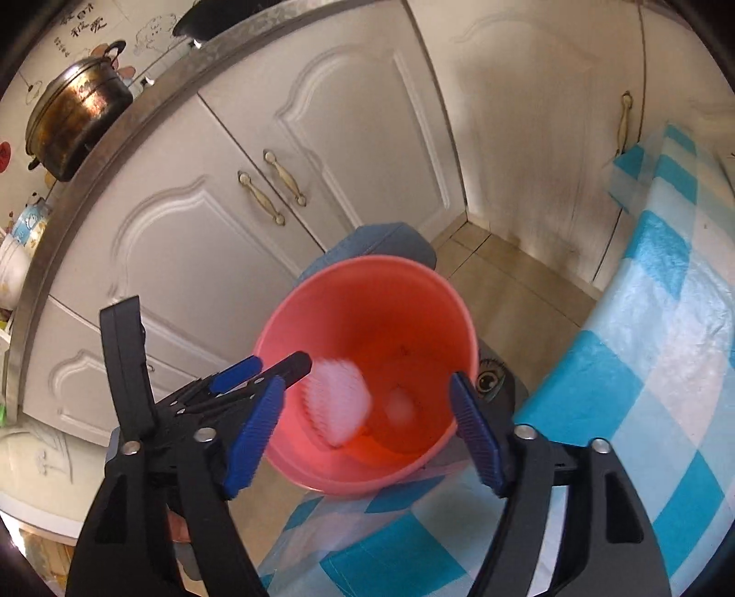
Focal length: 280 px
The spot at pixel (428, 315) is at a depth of 11.0 inches.
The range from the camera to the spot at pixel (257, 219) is 17.2 inches.
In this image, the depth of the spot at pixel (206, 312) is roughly 18.5 inches.
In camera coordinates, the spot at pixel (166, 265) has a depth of 14.7 inches.
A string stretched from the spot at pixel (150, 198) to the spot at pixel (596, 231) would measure 30.7 inches.
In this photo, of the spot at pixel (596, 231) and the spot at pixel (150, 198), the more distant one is the spot at pixel (596, 231).
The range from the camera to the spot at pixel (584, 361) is 3.8 inches.
